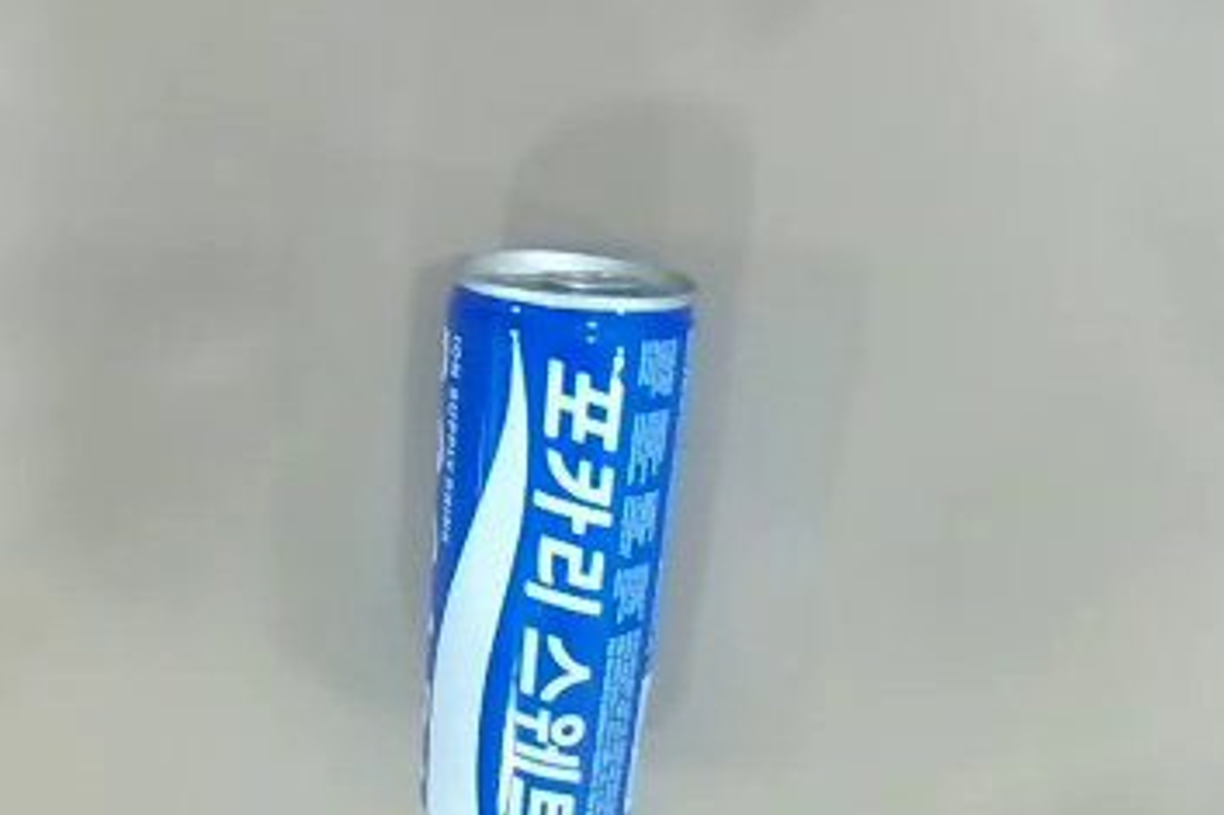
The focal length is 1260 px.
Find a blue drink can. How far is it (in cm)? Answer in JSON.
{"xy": [566, 365], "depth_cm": 24.0}
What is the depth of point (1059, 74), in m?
0.245
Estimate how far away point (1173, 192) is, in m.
0.250
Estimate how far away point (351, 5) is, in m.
0.266
